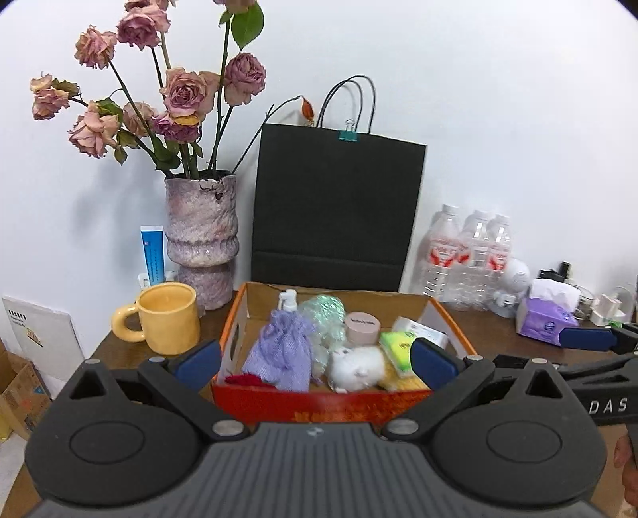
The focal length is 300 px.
The camera depth at the point at x=273, y=112 is 46 cm.
The estimated depth of the spray bottle seen at x=287, y=301 from the camera is 41 cm.
In this photo, of the black paper bag seen at x=334, y=207 and the green tissue pack seen at x=394, y=347, the one closer to the camera is the green tissue pack.
Of the two, the white plush toy seen at x=356, y=369 and the open cardboard box seen at x=319, y=403, the farther is the white plush toy.
In camera coordinates, the yellow mug seen at x=168, y=319 has a depth of 37 cm.
